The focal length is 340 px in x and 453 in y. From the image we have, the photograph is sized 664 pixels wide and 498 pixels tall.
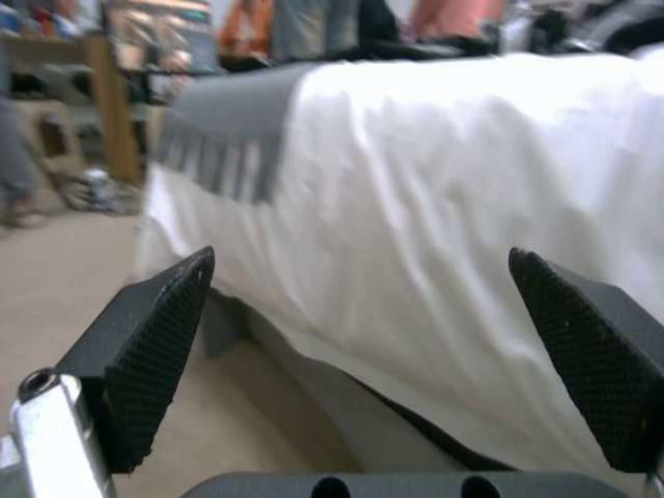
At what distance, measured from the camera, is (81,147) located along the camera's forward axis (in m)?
2.615

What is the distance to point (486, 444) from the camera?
0.337m

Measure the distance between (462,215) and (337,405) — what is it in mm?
436

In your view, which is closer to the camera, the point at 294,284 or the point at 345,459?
the point at 294,284

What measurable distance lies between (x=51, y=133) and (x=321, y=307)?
2531 mm

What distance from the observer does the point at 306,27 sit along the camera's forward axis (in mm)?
1188

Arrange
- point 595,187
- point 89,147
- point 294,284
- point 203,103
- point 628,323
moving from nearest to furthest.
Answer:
point 628,323
point 595,187
point 294,284
point 203,103
point 89,147

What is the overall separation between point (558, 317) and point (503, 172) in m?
0.204

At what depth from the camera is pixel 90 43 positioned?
2114 millimetres

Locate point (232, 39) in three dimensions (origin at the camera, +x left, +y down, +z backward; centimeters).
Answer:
(65.0, -98.3, -217.0)

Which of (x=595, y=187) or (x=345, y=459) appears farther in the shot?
(x=345, y=459)

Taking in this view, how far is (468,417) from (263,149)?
14.79 inches

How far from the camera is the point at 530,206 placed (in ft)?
0.864

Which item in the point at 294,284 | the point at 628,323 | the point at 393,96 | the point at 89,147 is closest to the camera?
the point at 628,323

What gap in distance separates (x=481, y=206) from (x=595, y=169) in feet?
0.258

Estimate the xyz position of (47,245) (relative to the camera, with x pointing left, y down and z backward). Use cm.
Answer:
(123.6, 0.5, -145.8)

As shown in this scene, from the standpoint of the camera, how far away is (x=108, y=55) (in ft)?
6.834

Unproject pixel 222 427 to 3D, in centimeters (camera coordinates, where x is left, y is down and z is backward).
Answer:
(22.6, 27.8, -68.7)

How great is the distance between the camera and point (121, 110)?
2.168 metres

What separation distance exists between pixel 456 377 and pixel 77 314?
3.897 ft

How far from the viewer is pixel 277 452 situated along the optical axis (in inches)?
25.44

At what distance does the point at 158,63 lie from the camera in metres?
1.881

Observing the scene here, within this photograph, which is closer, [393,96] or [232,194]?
[393,96]
